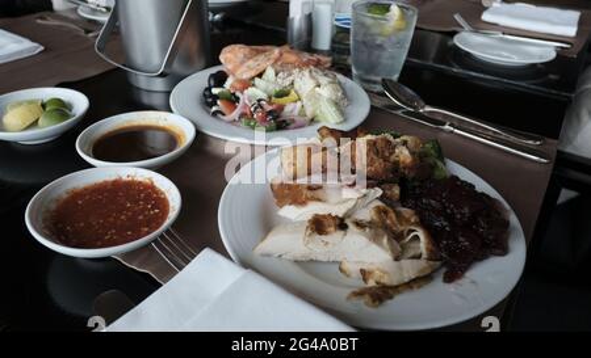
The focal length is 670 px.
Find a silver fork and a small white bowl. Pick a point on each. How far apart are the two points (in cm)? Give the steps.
Silver fork: pixel (174, 249), depth ~ 53.8 cm
Small white bowl: pixel (91, 179), depth ~ 58.8 cm
Offset across the image ~ 10.0 cm
Depth offset = 58.8 - 53.8 = 5.0 cm
Distance = sqrt(offset across the image**2 + depth offset**2) = sqrt(10.0**2 + 5.0**2) = 11.2 cm
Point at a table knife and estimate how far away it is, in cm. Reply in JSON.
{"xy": [462, 131], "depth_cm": 72.2}
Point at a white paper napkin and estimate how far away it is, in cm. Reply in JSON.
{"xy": [222, 302], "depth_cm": 44.3}
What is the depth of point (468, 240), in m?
0.513
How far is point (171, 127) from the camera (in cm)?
70.1
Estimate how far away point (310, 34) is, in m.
0.972
